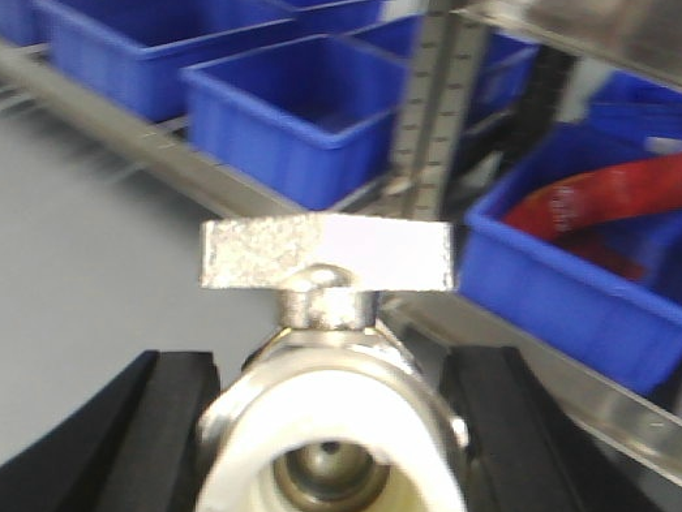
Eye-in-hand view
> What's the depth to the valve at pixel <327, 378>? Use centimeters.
10.4 cm
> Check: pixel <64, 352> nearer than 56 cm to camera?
No
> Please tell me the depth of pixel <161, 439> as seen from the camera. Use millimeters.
97 mm
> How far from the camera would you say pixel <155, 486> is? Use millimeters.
90 mm
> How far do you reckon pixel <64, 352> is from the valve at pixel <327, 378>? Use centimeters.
127.6 cm
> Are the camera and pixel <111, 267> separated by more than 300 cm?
No
